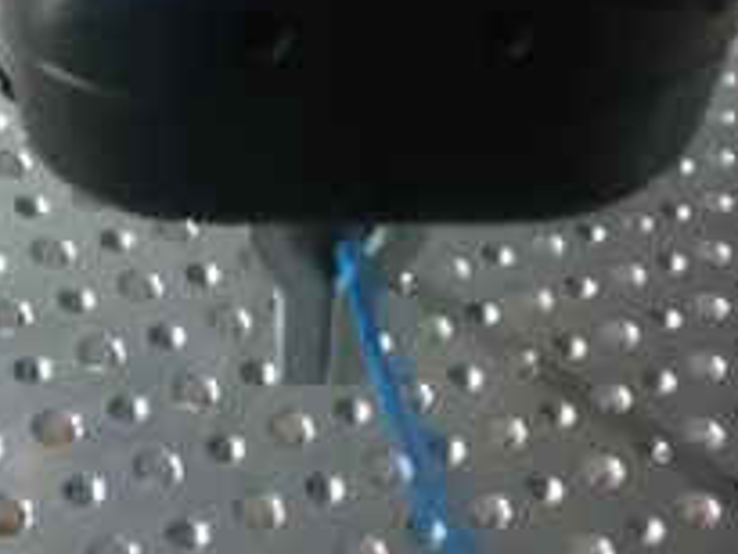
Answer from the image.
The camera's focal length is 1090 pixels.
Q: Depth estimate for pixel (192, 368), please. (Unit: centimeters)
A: 21.4
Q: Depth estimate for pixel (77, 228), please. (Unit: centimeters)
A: 23.1
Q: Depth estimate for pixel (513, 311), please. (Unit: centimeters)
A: 25.0
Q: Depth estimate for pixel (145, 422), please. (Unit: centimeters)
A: 20.2
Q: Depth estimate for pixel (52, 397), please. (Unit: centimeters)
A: 20.0
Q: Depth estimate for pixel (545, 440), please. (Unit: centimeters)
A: 22.7
